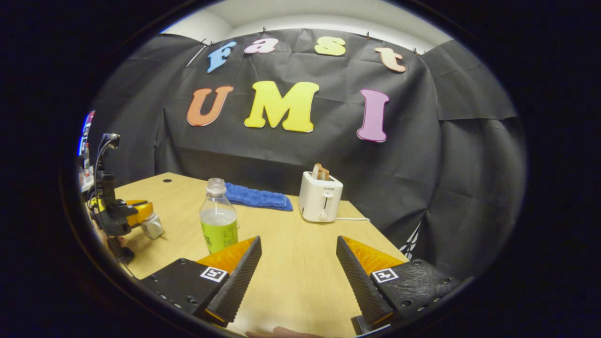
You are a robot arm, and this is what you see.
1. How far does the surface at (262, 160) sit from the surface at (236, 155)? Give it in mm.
~153 mm.
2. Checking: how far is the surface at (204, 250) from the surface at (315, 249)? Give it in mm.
~282 mm.
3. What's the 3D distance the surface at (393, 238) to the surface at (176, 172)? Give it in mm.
~1497 mm.
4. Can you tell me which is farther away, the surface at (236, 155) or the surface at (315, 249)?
The surface at (236, 155).
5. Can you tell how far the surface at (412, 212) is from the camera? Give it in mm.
~614 mm.
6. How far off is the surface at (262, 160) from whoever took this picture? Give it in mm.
~731 mm.
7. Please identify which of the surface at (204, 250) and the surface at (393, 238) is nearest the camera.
The surface at (204, 250).
